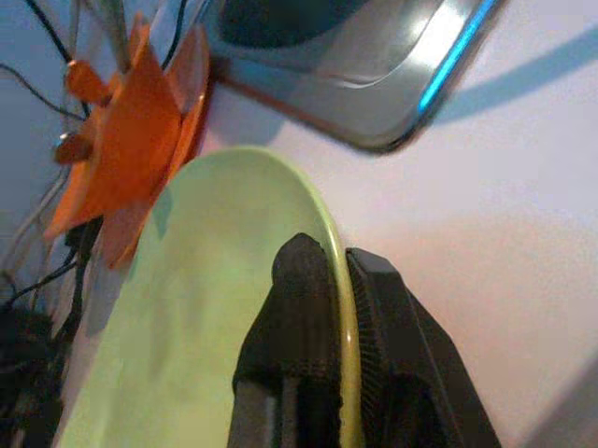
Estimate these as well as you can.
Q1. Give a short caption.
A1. Gripper holding a green plate's rim

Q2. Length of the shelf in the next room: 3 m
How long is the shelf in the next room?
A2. 3 m

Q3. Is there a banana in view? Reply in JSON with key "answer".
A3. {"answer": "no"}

Q4. Please identify which of pixel (534, 410) and pixel (392, 237) is nearest the camera.
A4. Between pixel (534, 410) and pixel (392, 237), the one closer to the camera is pixel (534, 410).

Q5. What's the depth to the green plate seen at (206, 309)?
A5. Measured from the camera, the green plate seen at (206, 309) is 165 millimeters away.

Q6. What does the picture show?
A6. A black gripper grasps the edge of a light green plate on a white surface, with an orange object, a metallic grey object and some cables nearby.

